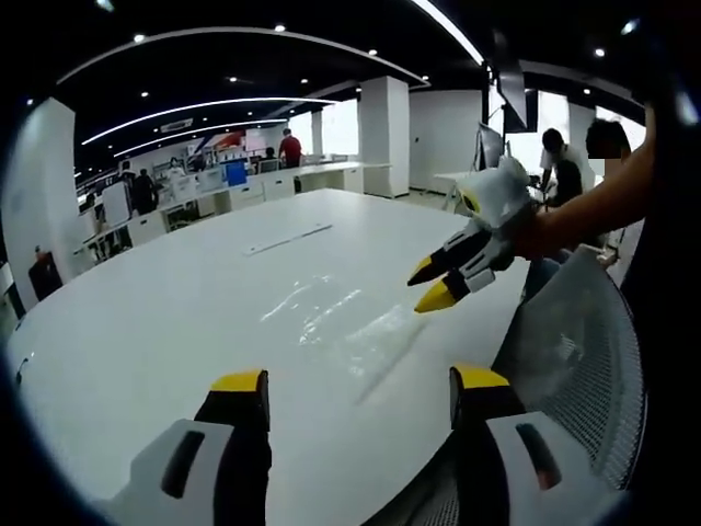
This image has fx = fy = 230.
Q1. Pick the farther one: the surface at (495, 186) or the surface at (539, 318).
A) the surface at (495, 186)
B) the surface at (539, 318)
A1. B) the surface at (539, 318)

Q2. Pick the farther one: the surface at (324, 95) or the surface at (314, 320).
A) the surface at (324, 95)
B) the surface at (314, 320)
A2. A) the surface at (324, 95)

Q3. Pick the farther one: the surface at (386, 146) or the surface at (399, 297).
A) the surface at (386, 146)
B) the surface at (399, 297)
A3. A) the surface at (386, 146)

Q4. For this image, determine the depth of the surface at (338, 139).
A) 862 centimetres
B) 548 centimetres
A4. B) 548 centimetres

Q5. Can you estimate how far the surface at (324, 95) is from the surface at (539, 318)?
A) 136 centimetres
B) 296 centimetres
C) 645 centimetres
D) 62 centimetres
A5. C) 645 centimetres

